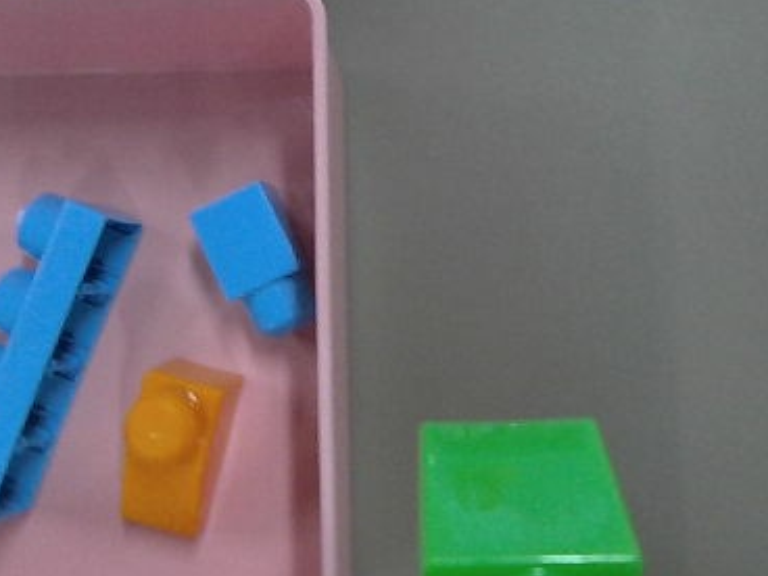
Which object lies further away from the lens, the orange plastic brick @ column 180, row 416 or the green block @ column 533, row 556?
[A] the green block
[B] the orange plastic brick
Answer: B
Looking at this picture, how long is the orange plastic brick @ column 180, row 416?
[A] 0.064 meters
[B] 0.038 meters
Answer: A
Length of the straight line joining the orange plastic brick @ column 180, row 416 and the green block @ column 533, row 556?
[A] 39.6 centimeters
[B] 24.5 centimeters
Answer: B
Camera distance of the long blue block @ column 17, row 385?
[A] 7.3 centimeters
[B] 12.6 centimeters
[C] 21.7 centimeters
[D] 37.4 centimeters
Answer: D
